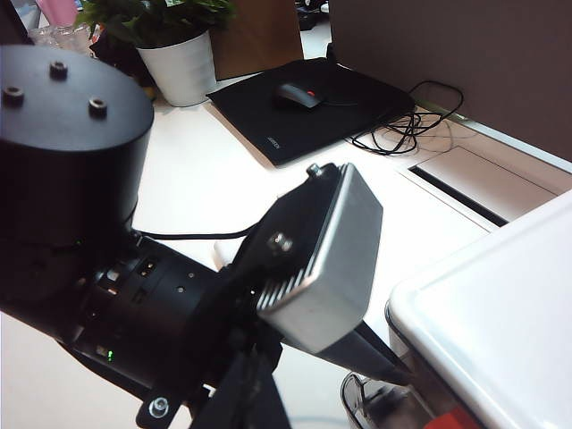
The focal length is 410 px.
Question: my fingertips and the blurred dark bar at (259, 393), less than 30 mm apart? Reply YES or NO.
Answer: YES

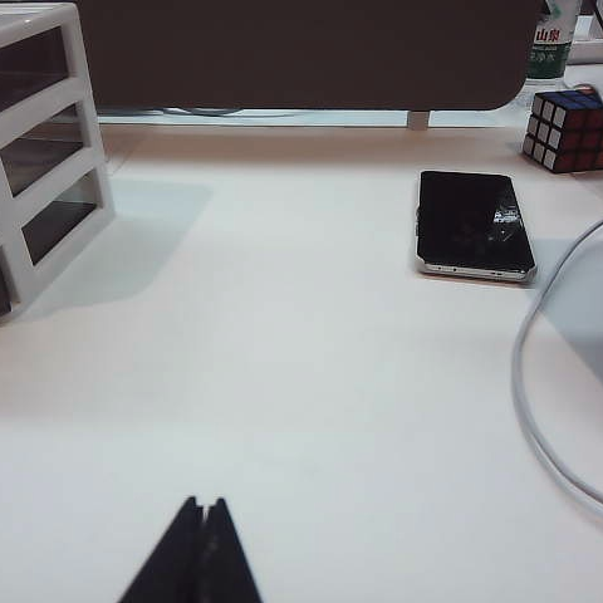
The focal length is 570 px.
Question: my fingertips and the glossy black phone, less than 200 mm apart? Reply YES or NO.
Answer: NO

